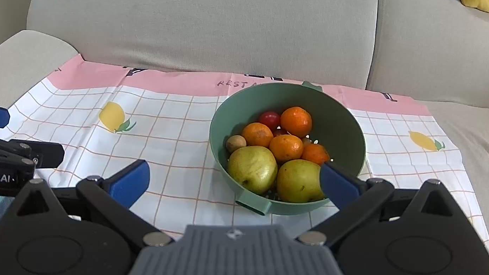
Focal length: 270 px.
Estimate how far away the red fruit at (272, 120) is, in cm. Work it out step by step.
Real span ≈ 3.2 cm
Edge pixels: (261, 113), (279, 125)
Span in pixels = √((279 - 261)² + (125 - 113)²) = 22 px
Depth = focal length × real span / span in pixels = 270 × 3.2 / 22 = 39.3 cm
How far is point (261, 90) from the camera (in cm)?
38.5
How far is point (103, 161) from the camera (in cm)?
35.9
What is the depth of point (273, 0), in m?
0.55
